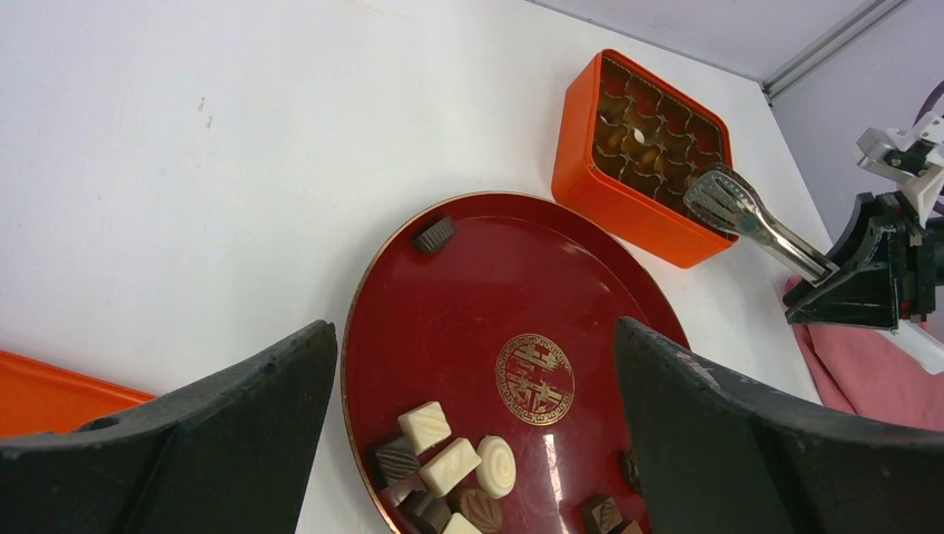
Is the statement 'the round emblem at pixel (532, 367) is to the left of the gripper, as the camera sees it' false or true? False
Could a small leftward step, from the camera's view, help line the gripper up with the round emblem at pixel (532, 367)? No
